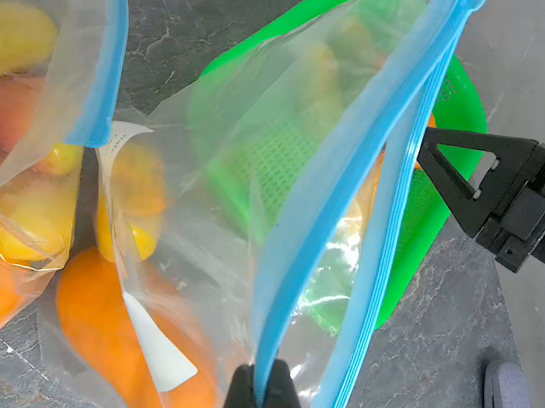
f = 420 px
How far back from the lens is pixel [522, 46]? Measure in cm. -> That's 65.4 cm.
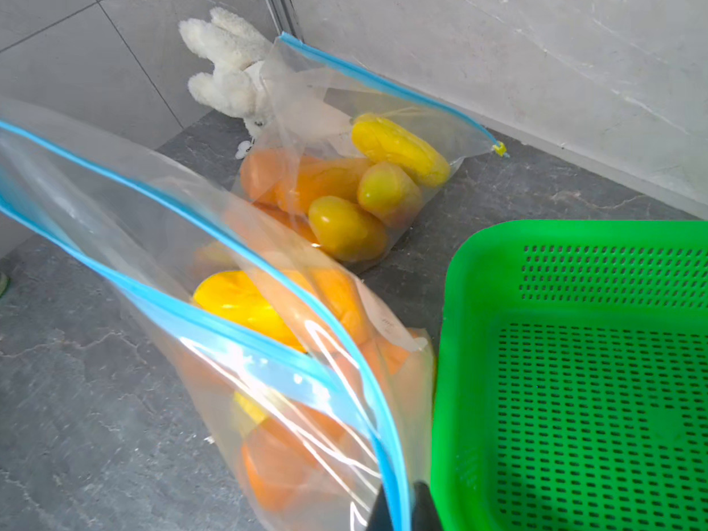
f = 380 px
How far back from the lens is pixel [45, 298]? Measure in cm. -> That's 57.9 cm.
